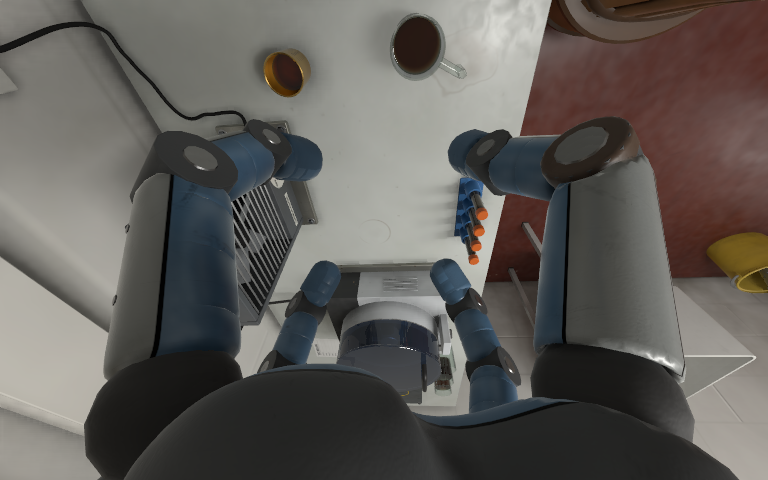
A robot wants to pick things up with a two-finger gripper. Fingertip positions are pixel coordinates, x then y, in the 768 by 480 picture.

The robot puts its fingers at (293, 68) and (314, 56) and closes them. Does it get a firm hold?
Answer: Yes

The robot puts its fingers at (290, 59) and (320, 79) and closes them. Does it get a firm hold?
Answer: No

